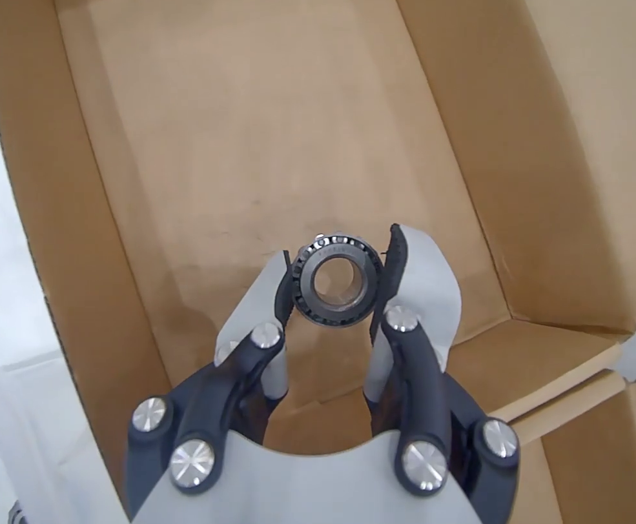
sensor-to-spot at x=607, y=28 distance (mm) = 115
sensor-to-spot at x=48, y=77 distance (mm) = 141
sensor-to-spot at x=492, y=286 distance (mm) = 178
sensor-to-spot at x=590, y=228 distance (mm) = 125
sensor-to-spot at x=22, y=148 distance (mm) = 114
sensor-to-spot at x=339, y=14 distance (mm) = 174
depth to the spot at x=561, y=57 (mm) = 118
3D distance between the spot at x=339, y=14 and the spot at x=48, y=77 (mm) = 159
